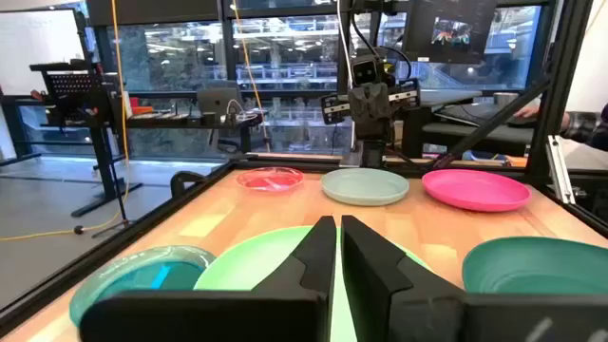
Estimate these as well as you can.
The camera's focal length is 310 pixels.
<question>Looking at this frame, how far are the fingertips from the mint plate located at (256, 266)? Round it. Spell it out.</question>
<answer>Twenty-eight centimetres</answer>
